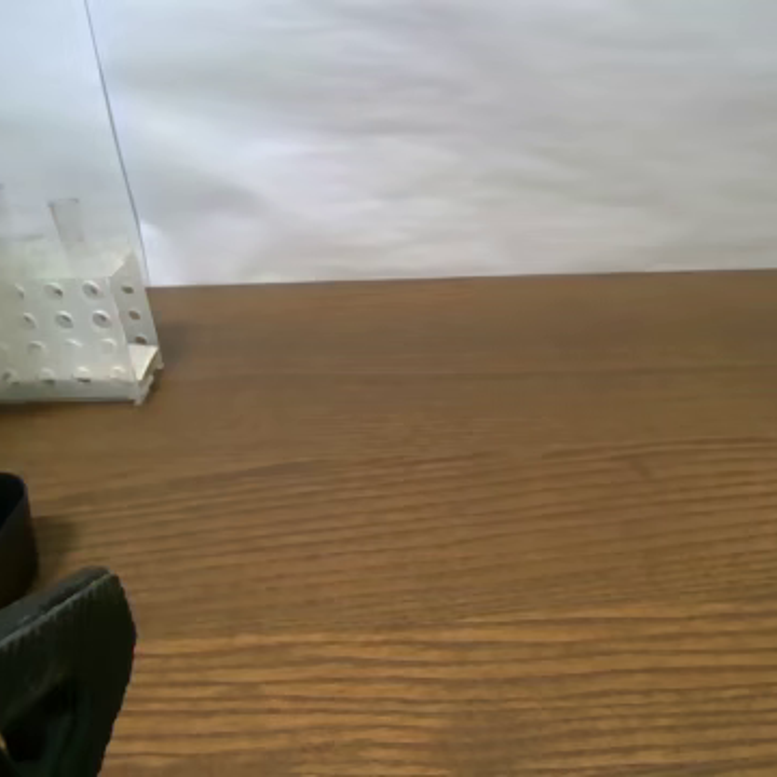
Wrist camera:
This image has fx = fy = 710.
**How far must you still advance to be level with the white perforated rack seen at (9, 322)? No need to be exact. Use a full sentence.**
Along the tool axis, the white perforated rack sits beyond the tool tip by 11 in.

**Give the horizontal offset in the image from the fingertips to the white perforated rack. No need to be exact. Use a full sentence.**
Measured left/right from the fingertips, the white perforated rack sits 12 in left.

